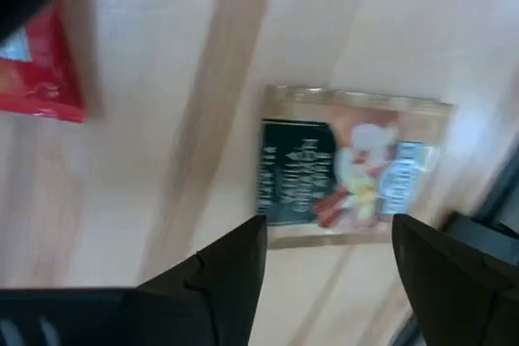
In the gripper's camera frame, the direction toward the pale beige tea sachet seen at 345,170 is up.
The depth at the pale beige tea sachet seen at 345,170 is 0.128 meters.
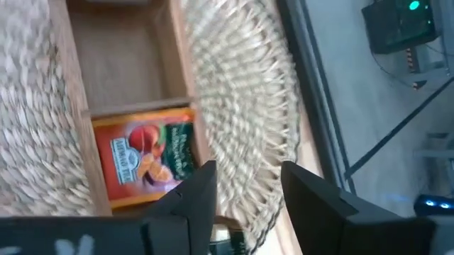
The depth at the sachet seen at 145,159 is 0.149 meters.
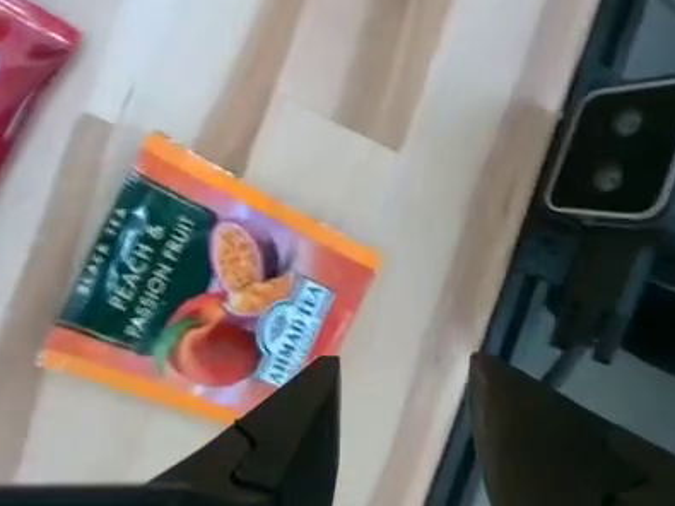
The depth at the orange peach sachet seen at 207,284 is 0.154 meters.
